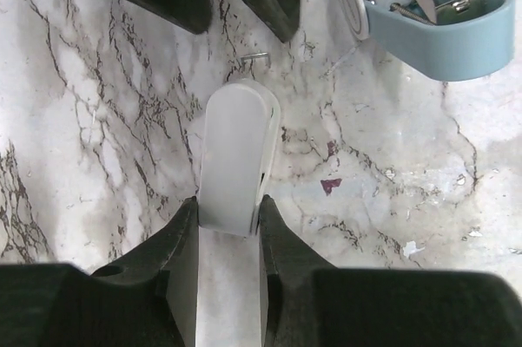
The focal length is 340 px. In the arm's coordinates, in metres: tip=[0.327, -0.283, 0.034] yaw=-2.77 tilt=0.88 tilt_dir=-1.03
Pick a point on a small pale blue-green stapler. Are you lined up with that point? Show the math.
Small pale blue-green stapler: pixel (453, 33)
Going straight down, the gripper lands at: (239, 202)
Error right in the picture: about 0.070 m
Error up in the picture: about 0.052 m
Picture right, in the arm's axes = (cos(yaw), sin(yaw)) = (cos(-2.77), sin(-2.77)) = (-0.932, -0.363)
Picture up, in the arm's axes = (-sin(yaw), cos(yaw)) = (0.363, -0.932)
Move = error right * picture right + error up * picture up = 0.070 * (-0.932, -0.363) + 0.052 * (0.363, -0.932) = (-0.046, -0.074) m
New position = tip + move = (0.327, -0.283) + (-0.046, -0.074) = (0.281, -0.357) m
Distance to move = sqrt((-0.046)^2 + (-0.074)^2) = 0.087 m
Lined up (within 0.02 m)? 0.087 >= 0.02, so no
